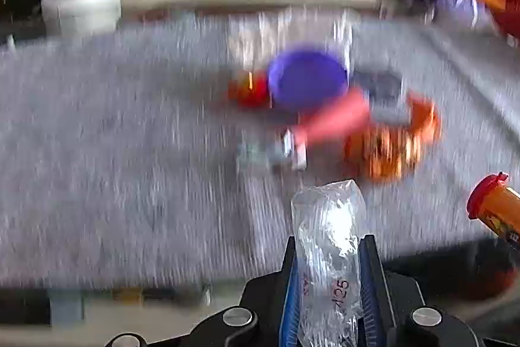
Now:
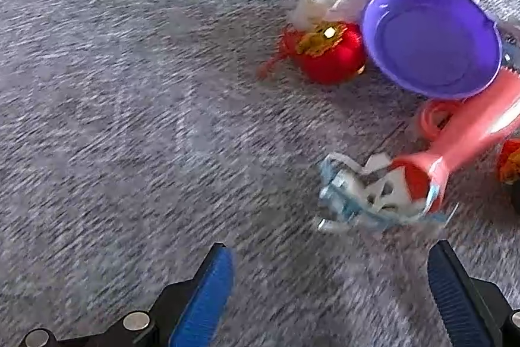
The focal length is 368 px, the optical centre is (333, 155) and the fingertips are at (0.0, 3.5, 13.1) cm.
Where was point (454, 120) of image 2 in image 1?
[312, 118]
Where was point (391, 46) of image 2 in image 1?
[285, 85]
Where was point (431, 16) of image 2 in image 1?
[309, 67]
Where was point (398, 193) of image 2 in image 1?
[277, 149]
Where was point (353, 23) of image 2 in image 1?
[264, 74]
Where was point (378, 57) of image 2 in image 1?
[276, 92]
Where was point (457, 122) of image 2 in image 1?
[314, 119]
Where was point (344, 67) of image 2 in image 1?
[259, 99]
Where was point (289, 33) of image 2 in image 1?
[231, 83]
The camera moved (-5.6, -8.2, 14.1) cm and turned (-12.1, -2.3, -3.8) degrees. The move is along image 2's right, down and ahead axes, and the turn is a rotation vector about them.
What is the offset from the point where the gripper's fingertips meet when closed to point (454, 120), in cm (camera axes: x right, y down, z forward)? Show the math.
Same point in image 1: (312, 118)
Lens distortion: small
Corrected for the turn = (312, 118) rotated by (12.1, 2.3, 3.8) degrees = (331, 36)
Disparity in x = 331 - 454 = -123 px
Pixels from centre = 331 - 333 = -2 px
Depth = (focal length · move right - pixels from centre · move ahead) / disparity = (368 · (-5.6) - (-2) · 14.1) / (-123) = (-2060.8 - (-28.2)) / (-123) = -2032.6 / (-123) = 16.5 cm
Right of the camera ≈ 5.7 cm
Down from the camera ≈ -1.6 cm
Offset = (right, down, depth) - fingertips = (5.7, -1.6, 16.5) - (0.0, 3.5, 13.1) = (5.7, -5.1, 3.4) cm
Between the fingers? no
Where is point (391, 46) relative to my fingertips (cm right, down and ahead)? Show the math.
Same point in image 1: (285, 85)
Lens distortion: small
Corrected for the turn = (285, 85) rotated by (12.1, 2.3, 3.8) degrees = (305, -2)
Disparity in x = 305 - 391 = -86 px
Pixels from centre = 305 - 333 = -28 px
Depth = (focal length · move right - pixels from centre · move ahead) / disparity = (368 · (-5.6) - (-28) · 14.1) / (-86) = (-2060.8 - (-394.8)) / (-86) = -1666 / (-86) = 19.4 cm
Right of the camera ≈ 3.1 cm
Down from the camera ≈ -6.0 cm
Offset = (right, down, depth) - fingertips = (3.1, -6.0, 19.4) - (0.0, 3.5, 13.1) = (3.1, -9.5, 6.3) cm
Between the fingers? no
